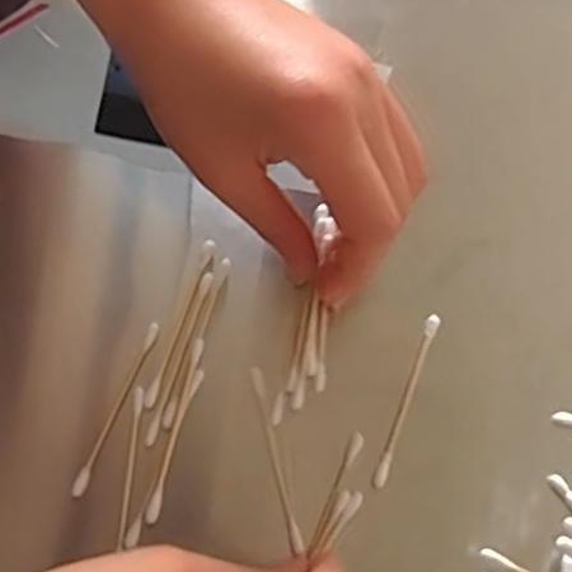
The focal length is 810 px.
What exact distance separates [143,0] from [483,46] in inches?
6.84

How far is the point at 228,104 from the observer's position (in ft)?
0.888

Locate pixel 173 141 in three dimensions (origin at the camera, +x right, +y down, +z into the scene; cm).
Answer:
(-4.1, -5.2, 29.8)

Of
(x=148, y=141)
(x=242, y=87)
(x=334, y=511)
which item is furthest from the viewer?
(x=148, y=141)

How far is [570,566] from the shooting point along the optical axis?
297 millimetres

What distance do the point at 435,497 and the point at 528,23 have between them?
0.717 feet

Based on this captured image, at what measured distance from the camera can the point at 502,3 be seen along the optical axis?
38.6 centimetres

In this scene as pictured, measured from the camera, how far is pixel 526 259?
34.6 centimetres

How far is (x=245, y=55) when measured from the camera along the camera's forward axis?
269 mm

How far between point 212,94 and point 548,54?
18.1cm

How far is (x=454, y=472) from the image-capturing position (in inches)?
12.37

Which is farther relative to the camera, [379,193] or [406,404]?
[406,404]

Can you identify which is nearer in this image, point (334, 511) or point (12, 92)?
point (334, 511)

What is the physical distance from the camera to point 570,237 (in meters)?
0.351

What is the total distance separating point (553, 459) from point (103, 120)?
0.754 feet

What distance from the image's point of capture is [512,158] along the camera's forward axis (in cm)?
36.3

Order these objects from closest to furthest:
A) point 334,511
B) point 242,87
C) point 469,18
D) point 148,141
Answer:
point 242,87 < point 334,511 < point 148,141 < point 469,18

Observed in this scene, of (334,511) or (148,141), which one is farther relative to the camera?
(148,141)

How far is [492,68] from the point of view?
378 mm

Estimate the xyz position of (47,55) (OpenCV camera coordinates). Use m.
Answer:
(-0.104, -0.100, 0.357)

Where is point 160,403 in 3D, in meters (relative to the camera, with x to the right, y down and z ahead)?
(-0.049, 0.046, 0.313)

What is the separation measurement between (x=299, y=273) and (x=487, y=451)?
102mm

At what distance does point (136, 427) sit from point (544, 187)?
0.657ft
